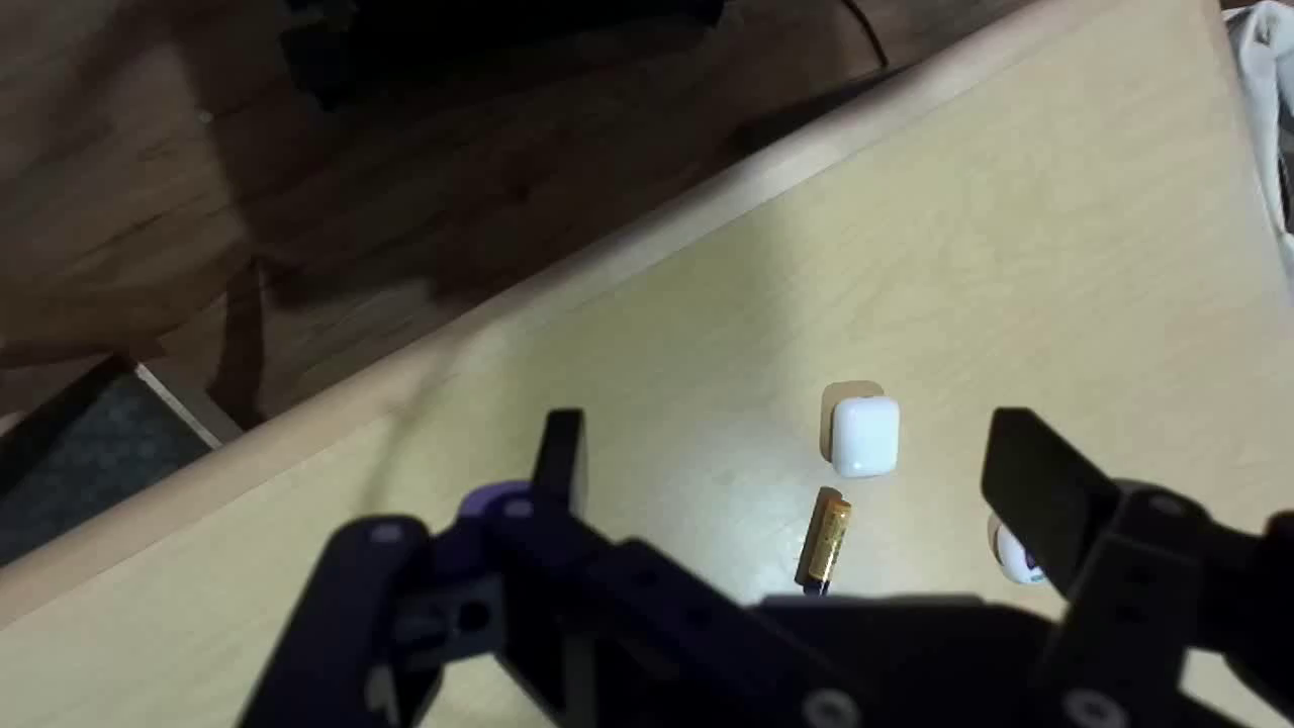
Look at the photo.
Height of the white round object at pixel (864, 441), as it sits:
2.0 cm.
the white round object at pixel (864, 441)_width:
4.2 cm.
